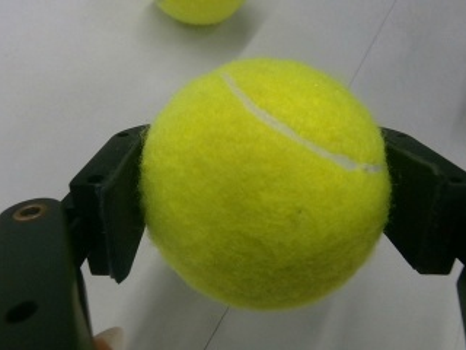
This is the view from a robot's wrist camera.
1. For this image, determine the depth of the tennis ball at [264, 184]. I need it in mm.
Looks like 72 millimetres.
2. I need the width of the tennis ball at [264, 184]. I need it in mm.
67 millimetres, roughly.
